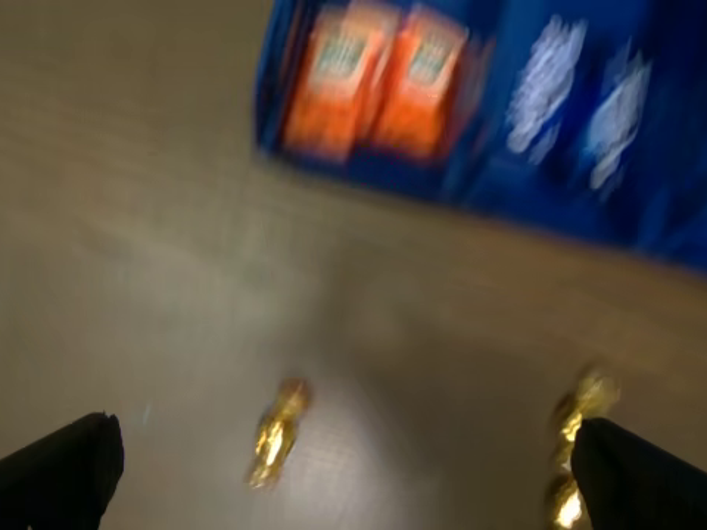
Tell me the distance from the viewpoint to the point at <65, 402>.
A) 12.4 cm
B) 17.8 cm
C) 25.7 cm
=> C
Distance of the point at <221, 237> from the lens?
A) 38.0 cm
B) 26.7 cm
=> B
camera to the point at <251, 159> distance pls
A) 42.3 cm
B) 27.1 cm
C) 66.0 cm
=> B
